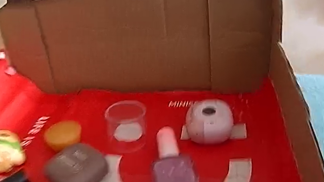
Measure the width of the pink round case at pixel column 209, row 121 from the image.
Answer: 1.8 inches.
